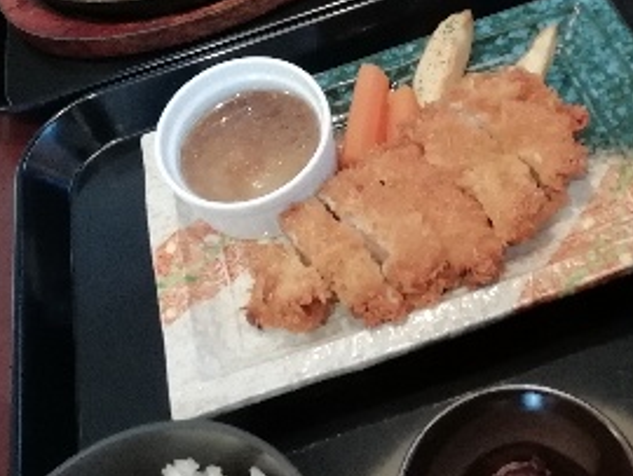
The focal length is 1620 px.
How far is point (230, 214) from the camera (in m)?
0.62
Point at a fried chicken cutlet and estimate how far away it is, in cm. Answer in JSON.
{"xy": [427, 205], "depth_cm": 60.4}
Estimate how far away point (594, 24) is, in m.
0.66
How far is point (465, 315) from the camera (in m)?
0.58
